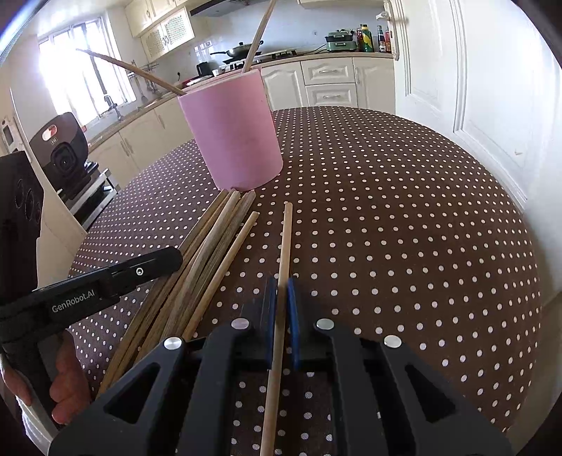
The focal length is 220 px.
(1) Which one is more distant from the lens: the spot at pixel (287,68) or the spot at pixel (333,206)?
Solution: The spot at pixel (287,68).
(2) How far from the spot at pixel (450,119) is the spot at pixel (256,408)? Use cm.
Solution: Roughly 55.5 cm.
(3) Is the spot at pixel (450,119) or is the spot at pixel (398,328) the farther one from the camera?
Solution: The spot at pixel (450,119).
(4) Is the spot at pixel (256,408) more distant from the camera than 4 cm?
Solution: Yes.
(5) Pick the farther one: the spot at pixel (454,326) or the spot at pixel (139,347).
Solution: The spot at pixel (139,347).
